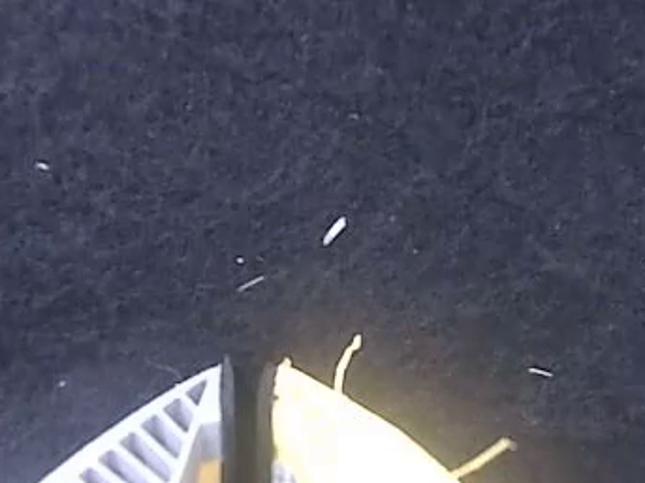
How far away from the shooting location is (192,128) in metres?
0.134

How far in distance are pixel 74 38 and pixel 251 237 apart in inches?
1.59

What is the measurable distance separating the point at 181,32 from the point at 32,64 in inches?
0.91

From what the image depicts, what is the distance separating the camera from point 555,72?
0.141 meters

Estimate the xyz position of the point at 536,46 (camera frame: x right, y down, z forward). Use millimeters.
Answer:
(35, -32, 141)

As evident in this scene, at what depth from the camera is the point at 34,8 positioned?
0.131m

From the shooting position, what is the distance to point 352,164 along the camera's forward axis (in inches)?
5.40

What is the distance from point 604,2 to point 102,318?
9.5 centimetres

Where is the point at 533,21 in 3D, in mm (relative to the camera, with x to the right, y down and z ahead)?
(34, -35, 140)

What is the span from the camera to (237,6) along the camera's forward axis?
0.441 ft

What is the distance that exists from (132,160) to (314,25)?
1.41 inches

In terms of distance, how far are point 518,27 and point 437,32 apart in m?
0.014

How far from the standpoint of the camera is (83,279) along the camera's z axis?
0.132 metres

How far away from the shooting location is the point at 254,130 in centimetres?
13.5

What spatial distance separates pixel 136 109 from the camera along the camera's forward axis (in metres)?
0.133

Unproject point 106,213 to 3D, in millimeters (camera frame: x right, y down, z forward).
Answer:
(-33, -4, 132)

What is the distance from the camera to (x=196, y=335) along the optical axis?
135 millimetres

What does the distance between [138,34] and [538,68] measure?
64mm
